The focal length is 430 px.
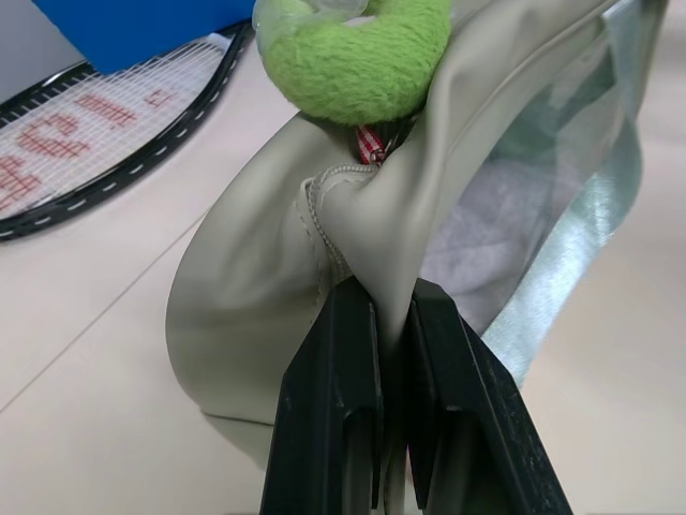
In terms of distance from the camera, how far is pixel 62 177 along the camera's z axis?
0.37 m

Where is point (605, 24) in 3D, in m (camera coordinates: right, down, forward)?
(0.085, -0.077, 0.136)

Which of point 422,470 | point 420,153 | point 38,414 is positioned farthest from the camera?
point 38,414

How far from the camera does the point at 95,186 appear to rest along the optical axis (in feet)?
1.11

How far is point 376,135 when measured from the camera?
10.7 centimetres

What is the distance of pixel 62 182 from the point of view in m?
0.36

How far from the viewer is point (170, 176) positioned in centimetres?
35.9

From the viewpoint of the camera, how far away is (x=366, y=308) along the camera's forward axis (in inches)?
2.91

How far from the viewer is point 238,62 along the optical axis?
454 millimetres

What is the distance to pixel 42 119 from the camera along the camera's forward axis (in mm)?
430

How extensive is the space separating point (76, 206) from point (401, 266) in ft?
1.14

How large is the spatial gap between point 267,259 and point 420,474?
0.06 metres

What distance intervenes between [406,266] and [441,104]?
0.04 meters

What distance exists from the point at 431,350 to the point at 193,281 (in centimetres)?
5.9

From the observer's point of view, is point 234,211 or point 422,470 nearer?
point 422,470

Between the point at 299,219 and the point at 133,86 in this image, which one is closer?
the point at 299,219

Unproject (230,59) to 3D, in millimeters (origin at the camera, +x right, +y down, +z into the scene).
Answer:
(-116, -207, 434)

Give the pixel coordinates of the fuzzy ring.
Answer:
(354, 55)
